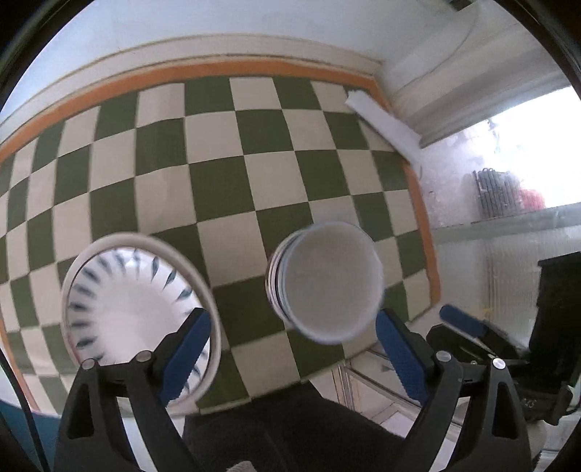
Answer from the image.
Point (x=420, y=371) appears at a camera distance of 6.4 cm.
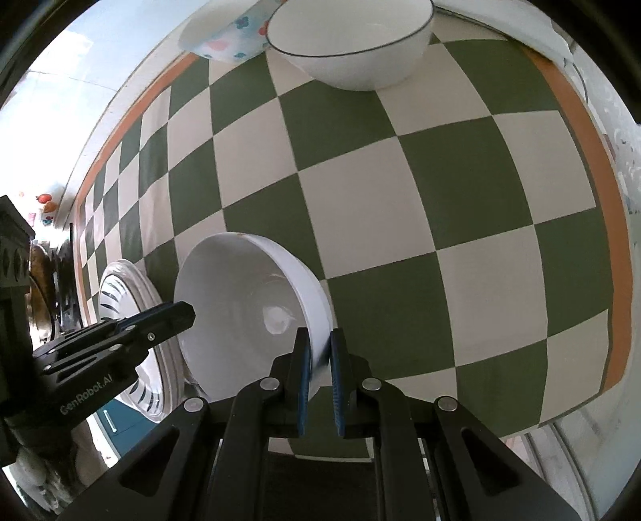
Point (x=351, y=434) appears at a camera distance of 6.2 cm.
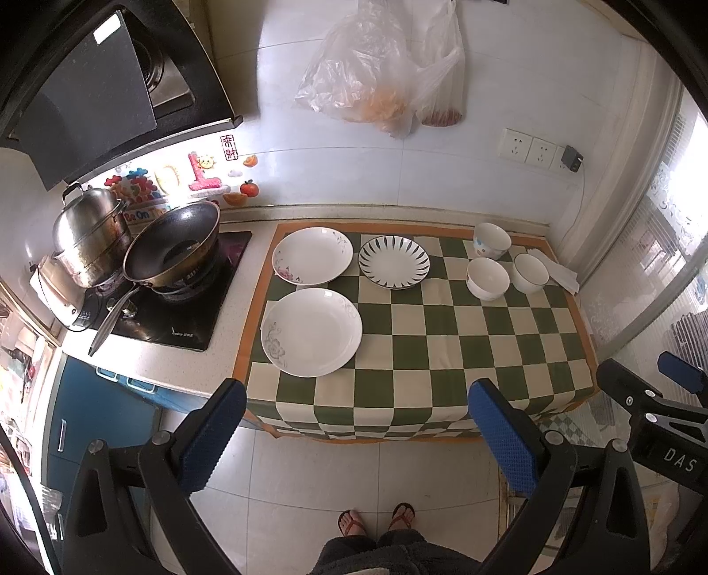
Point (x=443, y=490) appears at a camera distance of 103.9 cm.
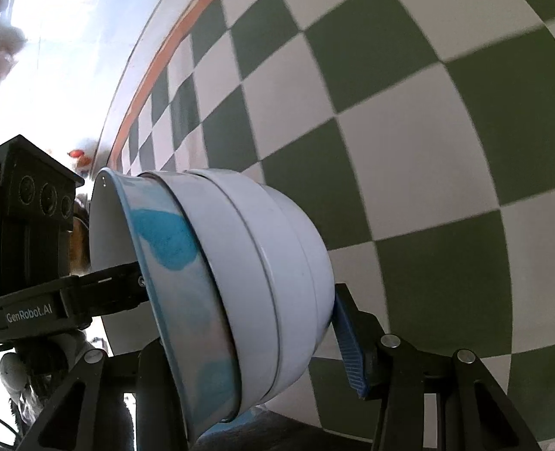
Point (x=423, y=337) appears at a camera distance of 13.0 cm.
